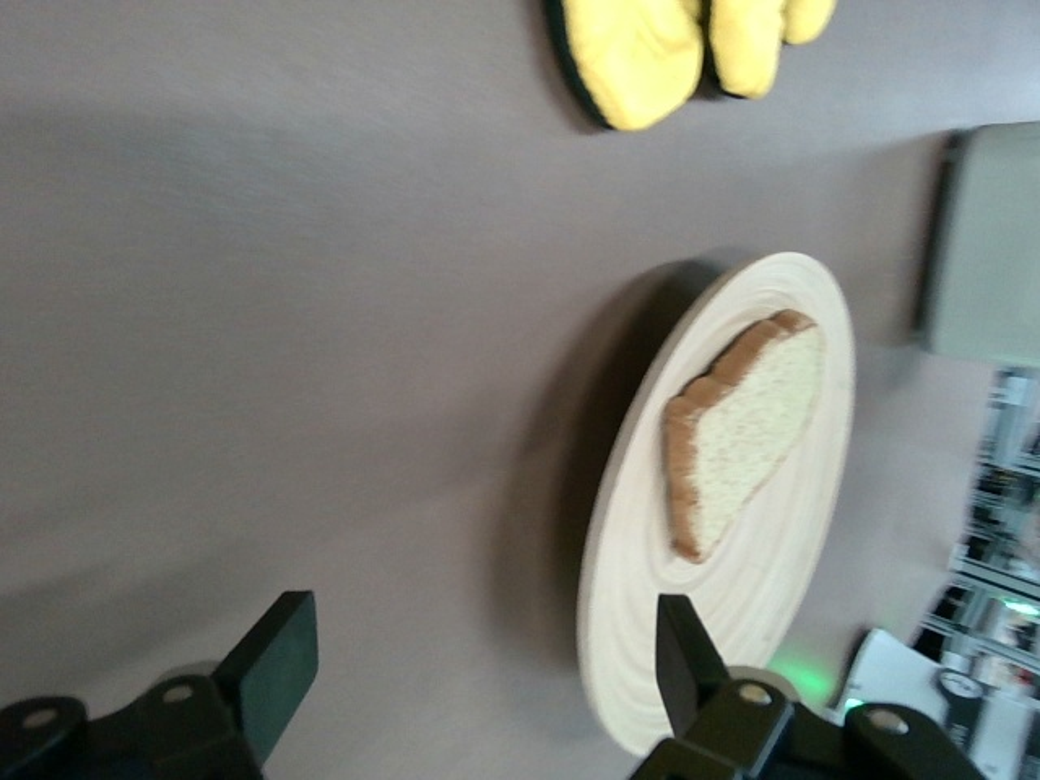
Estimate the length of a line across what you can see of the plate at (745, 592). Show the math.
Real size ≈ 28.6 cm
Opposite edges: (633, 750), (798, 254)
Size in pixels = sqrt((798 - 633)^2 + (750 - 254)^2) = 523 px
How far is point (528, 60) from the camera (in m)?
0.243
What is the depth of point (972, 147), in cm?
64.0
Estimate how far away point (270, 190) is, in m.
0.185
